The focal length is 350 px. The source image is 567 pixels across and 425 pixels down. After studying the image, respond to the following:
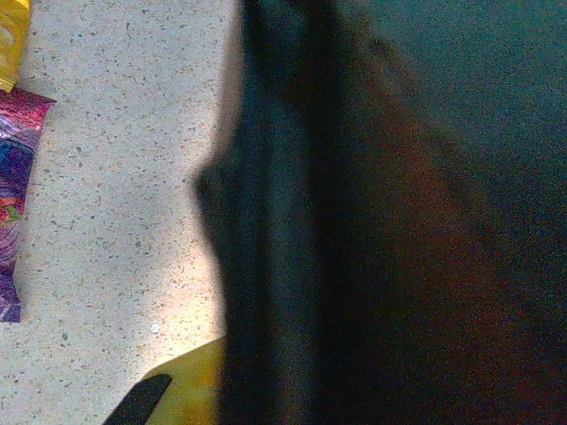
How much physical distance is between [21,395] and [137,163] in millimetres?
189

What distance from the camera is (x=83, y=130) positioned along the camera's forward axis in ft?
0.841

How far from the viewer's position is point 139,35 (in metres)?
0.269

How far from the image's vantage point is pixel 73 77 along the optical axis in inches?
9.93

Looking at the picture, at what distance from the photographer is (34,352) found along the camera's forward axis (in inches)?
9.85

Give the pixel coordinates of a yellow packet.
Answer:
(11, 36)

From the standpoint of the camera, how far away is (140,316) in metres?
0.279

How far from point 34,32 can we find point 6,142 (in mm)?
83

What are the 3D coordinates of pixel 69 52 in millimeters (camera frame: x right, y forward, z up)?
(-157, 251, 117)

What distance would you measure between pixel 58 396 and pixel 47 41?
0.262 m

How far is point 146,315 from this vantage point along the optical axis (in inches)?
11.04

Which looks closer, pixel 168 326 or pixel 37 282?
pixel 37 282

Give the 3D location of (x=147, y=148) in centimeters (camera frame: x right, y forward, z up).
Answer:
(-10.9, 27.5, 5.1)

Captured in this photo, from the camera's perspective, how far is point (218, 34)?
29.3cm

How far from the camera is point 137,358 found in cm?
27.9

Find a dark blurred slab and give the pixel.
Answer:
[372, 230]

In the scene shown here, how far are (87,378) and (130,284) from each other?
0.256 feet

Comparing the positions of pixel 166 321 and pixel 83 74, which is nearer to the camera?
pixel 83 74
